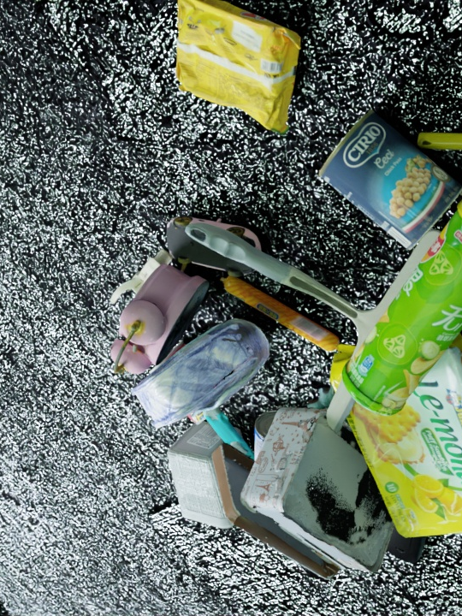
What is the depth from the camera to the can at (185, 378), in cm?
101.8
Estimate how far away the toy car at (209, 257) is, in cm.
88.5
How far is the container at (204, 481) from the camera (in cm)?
108.6
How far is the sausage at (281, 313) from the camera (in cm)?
90.4
